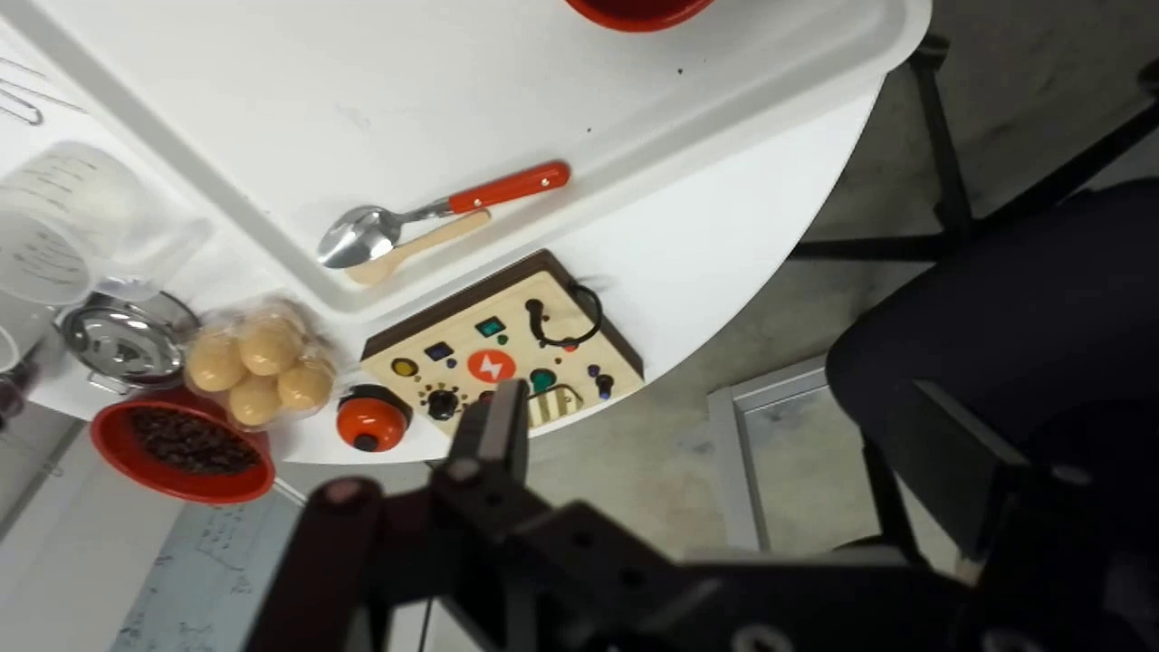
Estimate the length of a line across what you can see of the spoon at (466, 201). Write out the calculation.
Physical size ~ 18.2 cm
Opposite edges: (317, 248), (569, 169)
Apparent size = sqrt((569 - 317)**2 + (248 - 169)**2) = 264 px
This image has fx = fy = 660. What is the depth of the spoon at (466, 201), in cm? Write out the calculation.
Distance = focal length * physical size / apparent size = 660 * 18.2 / 264 = 45.5 cm
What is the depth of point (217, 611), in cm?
158.4
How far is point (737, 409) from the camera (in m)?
1.560
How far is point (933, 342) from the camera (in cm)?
81.3
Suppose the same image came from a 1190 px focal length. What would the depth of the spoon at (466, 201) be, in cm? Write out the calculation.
Distance = focal length * physical size / apparent size = 1190 * 18.2 / 264 = 82.0 cm
